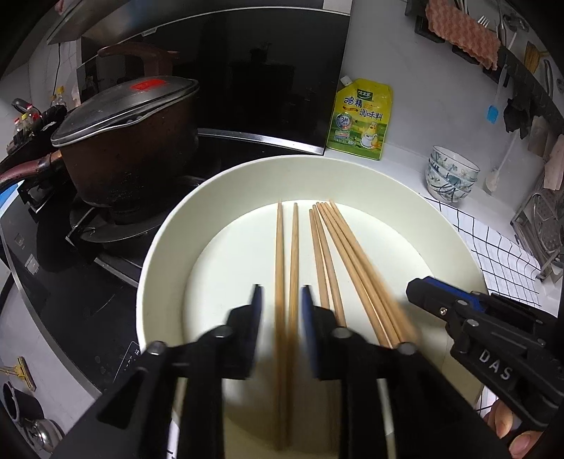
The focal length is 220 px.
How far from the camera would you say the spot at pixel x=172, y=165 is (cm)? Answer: 19.8
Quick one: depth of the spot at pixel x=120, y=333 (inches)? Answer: 5.9
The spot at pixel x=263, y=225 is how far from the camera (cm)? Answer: 22.7
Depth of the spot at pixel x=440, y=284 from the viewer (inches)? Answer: 4.7
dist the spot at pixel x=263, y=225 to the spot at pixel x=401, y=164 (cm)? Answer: 40.3
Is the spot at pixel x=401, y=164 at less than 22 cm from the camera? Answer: no
